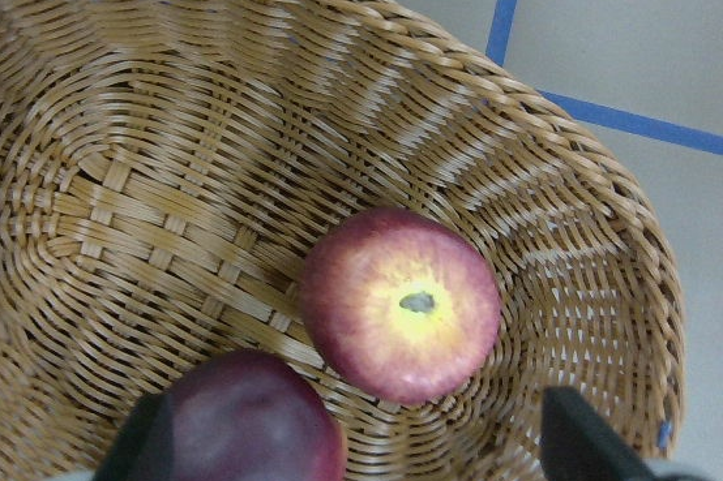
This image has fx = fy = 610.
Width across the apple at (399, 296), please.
Roughly 3.0 inches
